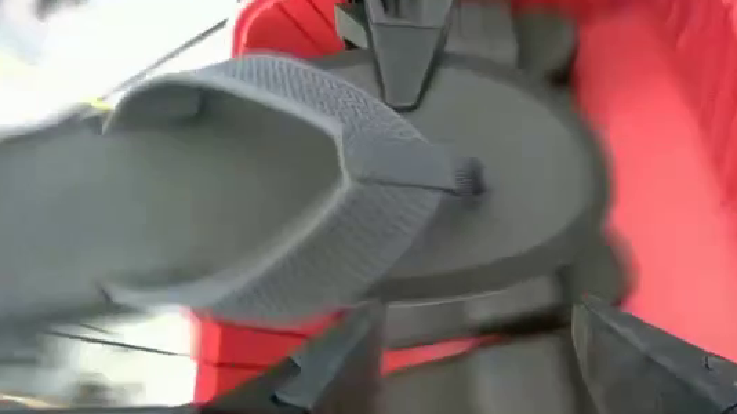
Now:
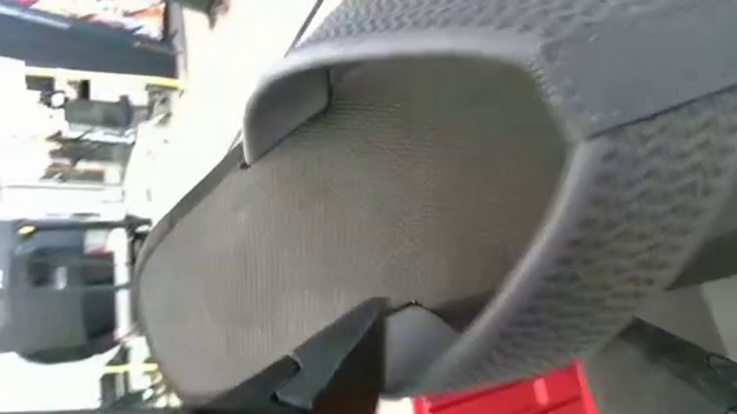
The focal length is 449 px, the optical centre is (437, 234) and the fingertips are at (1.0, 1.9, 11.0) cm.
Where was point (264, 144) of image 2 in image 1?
[127, 123]
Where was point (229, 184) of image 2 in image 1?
[76, 141]
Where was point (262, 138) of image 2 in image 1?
[128, 119]
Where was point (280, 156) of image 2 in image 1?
[138, 138]
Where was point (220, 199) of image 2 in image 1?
[60, 150]
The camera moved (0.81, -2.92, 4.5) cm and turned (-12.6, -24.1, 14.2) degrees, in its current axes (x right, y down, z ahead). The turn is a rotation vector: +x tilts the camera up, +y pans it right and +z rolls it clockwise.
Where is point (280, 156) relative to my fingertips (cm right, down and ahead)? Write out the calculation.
Match in image 1: (138, 138)
Lens distortion: small
With the camera's turn undone = (138, 138) rotated by (12.6, 24.1, -14.2) degrees = (329, 102)
Parallax in y = 102 - 156 = -54 px
Pixels from centre = 102 - 234 = -132 px
Depth = (focal length · move down - pixels from centre · move ahead) / parallax = (449 · (-2.92) - (-132) · 4.5) / (-54) = (-1311.08 - (-594)) / (-54) = -717.08 / (-54) = 13.3 cm
Right of the camera = (x - centre x) · depth / focal length = (280 - 437) · 13.3 / 449 = -4.7 cm
Down from the camera = (y - centre y) · depth / focal length = (156 - 234) · 13.3 / 449 = -2.3 cm
Offset = (right, down, depth) - fingertips = (-4.7, -2.3, 13.3) - (1.0, 1.9, 11.0) = (-5.7, -4.2, 2.3) cm
Between the fingers? no
